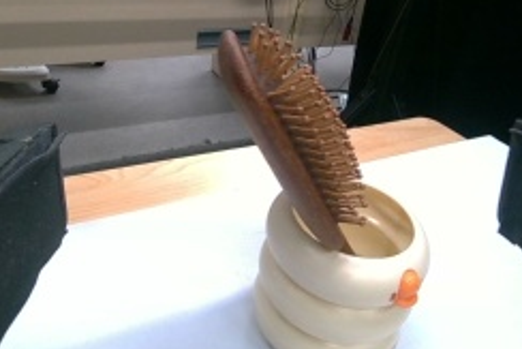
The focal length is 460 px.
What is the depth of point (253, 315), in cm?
33.1
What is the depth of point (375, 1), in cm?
145.2
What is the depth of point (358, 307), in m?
0.260
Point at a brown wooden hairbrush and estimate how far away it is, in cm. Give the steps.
Position in the image: (279, 97)
Edges: (263, 156), (336, 115)
Apparent size = √((336 - 263)² + (156 - 115)²) = 84 px
Actual size ≈ 4.1 cm
Depth = focal length × actual size / apparent size = 460 × 4.1 / 84 = 22.5 cm
